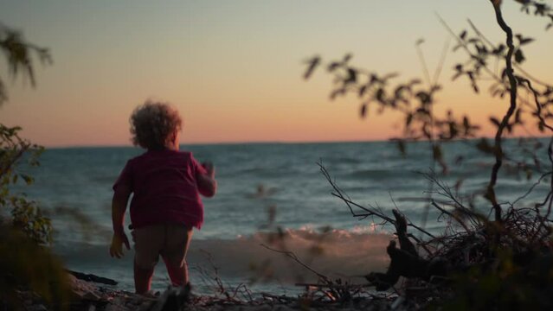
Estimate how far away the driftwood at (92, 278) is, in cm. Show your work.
Endpoints: (70, 274), (118, 282)
Real size ~ 33.6 cm
Apparent size = sqrt((118 - 70)**2 + (282 - 274)**2) = 49 px
Focal length ~ 740 px
Distance = focal length * real size / apparent size = 740 * 33.6 / 49 = 507.4 cm
